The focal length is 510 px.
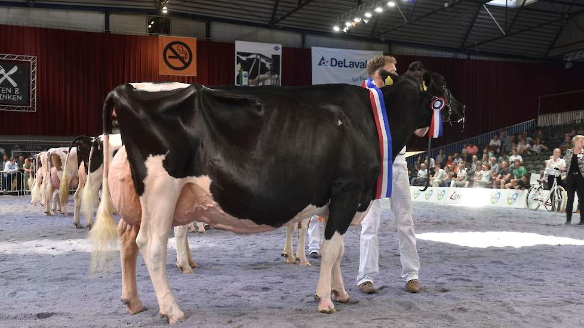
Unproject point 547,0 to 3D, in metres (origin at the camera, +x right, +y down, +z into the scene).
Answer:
(10.75, -6.86, 21.56)

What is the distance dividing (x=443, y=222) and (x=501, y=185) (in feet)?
22.0

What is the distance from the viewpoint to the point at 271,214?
136 inches

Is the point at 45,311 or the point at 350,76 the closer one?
the point at 45,311

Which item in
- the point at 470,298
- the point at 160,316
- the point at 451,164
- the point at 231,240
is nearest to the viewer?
the point at 160,316

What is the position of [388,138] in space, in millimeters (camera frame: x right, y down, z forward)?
(722, -190, 3844)

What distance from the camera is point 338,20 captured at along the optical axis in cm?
2273

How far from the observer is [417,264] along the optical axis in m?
4.45

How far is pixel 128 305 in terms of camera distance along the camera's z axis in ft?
11.8

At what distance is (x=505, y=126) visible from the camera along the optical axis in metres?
28.1

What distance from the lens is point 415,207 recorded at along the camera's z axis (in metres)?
15.3

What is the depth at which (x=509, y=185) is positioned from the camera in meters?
16.1

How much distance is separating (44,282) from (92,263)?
127 cm

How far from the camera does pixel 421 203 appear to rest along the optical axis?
17.2 m

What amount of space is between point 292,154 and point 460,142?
2492cm

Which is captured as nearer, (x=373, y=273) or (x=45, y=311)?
(x=45, y=311)

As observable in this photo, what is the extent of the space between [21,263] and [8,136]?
60.1 ft

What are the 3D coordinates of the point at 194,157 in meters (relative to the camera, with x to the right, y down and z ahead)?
(-0.63, -0.04, 3.36)

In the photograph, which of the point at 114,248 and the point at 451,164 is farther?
the point at 451,164

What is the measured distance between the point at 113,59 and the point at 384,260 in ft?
65.8

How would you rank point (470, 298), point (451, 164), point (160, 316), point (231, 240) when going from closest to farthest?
1. point (160, 316)
2. point (470, 298)
3. point (231, 240)
4. point (451, 164)

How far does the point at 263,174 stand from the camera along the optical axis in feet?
11.1

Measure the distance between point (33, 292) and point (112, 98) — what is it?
1.90m
